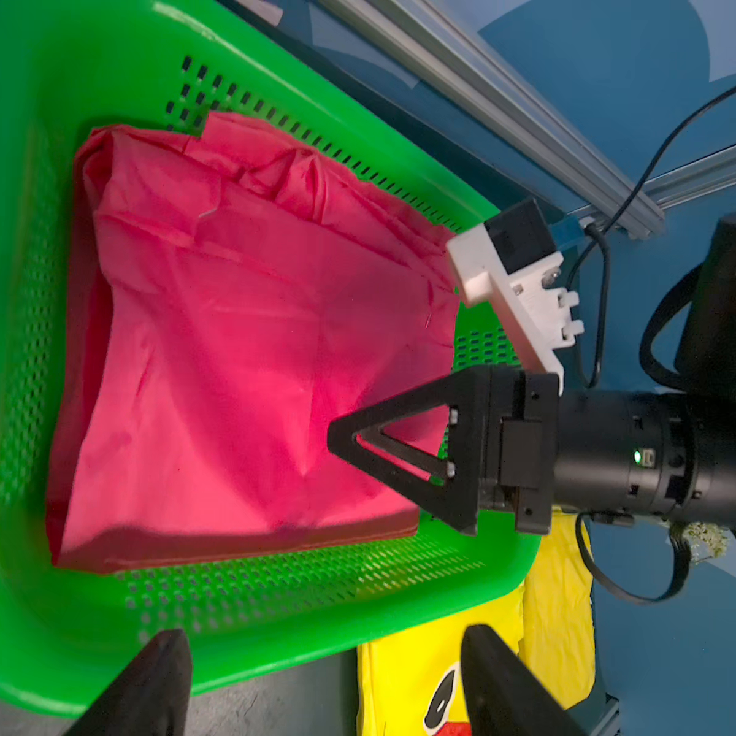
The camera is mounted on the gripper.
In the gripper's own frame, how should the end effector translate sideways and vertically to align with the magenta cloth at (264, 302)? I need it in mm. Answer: Left by 37 millimeters, then up by 21 millimeters.
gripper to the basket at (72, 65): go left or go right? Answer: Left.
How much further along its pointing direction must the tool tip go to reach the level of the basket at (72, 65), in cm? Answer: 14.3 centimeters.
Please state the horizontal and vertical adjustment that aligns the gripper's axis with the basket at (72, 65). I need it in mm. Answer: Left by 106 millimeters, then up by 121 millimeters.
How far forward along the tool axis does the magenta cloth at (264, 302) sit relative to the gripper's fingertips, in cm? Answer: 16.3 centimeters.
